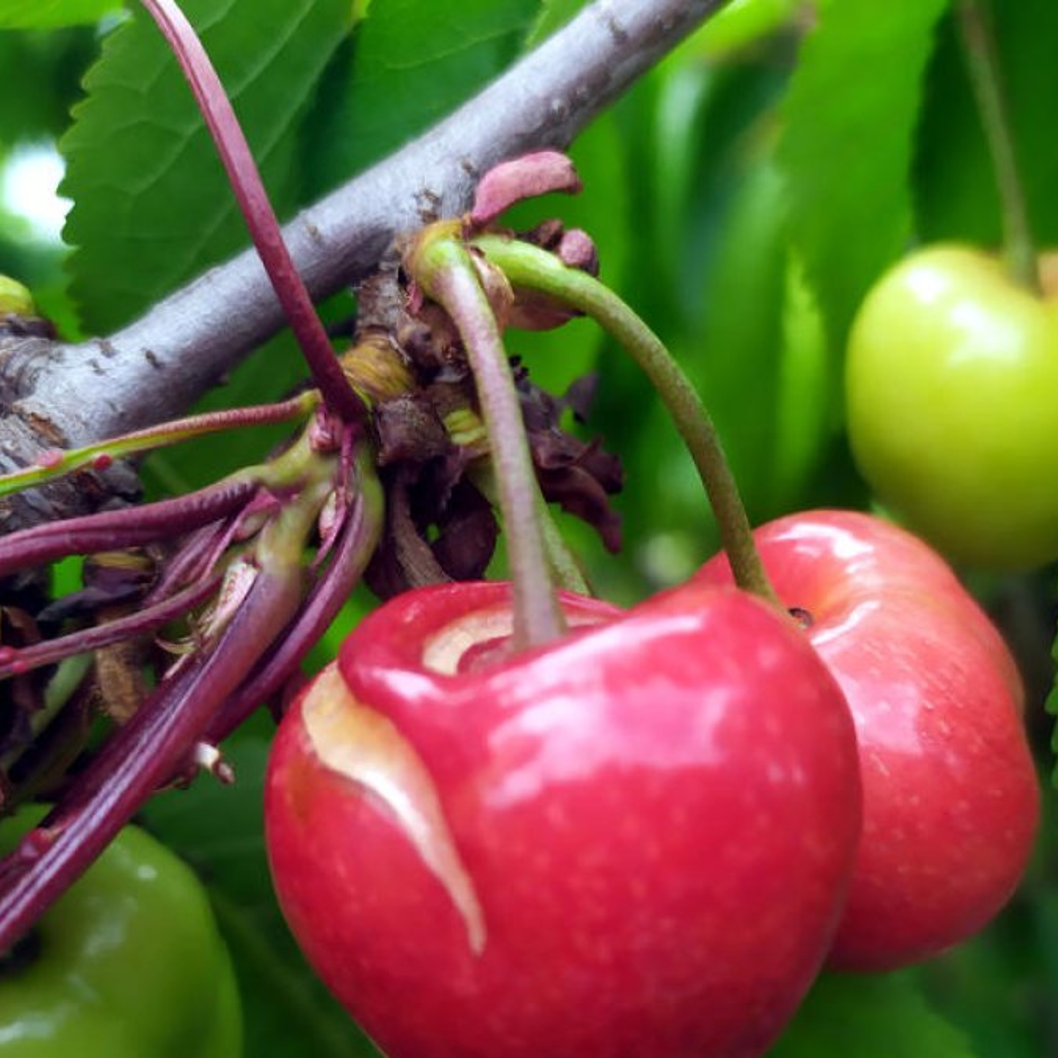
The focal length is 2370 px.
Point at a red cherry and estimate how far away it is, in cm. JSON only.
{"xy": [565, 826], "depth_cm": 8.9}
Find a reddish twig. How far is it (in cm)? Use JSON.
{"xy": [38, 555], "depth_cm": 10.2}
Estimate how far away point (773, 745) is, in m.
0.091
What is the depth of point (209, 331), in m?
0.121
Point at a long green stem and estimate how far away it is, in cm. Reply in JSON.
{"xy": [502, 431], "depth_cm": 10.0}
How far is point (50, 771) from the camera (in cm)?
10.9
